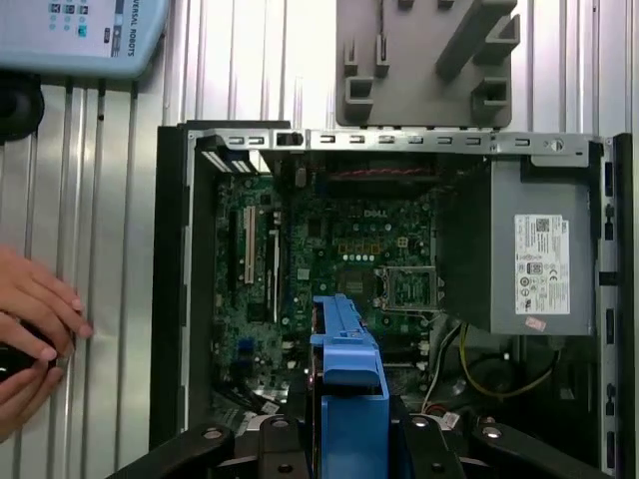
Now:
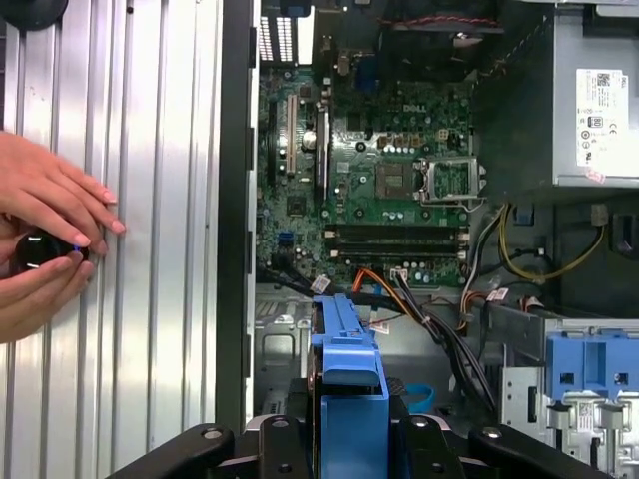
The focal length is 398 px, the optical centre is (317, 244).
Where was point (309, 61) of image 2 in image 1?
[268, 171]
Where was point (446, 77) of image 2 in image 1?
[398, 196]
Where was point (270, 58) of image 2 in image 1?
[228, 170]
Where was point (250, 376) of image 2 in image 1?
out of view
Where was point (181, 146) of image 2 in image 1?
[145, 252]
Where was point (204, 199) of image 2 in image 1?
hidden
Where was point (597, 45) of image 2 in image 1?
[536, 189]
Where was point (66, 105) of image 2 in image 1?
[39, 211]
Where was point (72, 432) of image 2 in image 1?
out of view
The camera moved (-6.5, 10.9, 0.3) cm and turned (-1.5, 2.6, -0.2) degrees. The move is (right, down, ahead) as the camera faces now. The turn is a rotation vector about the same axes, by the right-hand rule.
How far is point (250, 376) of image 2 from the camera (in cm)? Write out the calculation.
In image 1: out of view, so can't triangulate
Depth by eye ≈ 29.1 cm
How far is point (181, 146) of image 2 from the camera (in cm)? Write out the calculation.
In image 1: (145, 252)
Lens distortion: small
With the camera's turn undone = (145, 252) rotated by (1.5, -2.6, 0.2) degrees = (123, 241)
Disparity in y = 241 - 146 = 95 px
Pixels from centre = 241 - 244 = -3 px
Depth = (focal length · move down - pixels from centre · move ahead) / disparity = (398 · 10.9 - (-3) · 0.3) / 95 = (4338.2 - (-0.9)) / 95 = 4339.1 / 95 = 45.7 cm
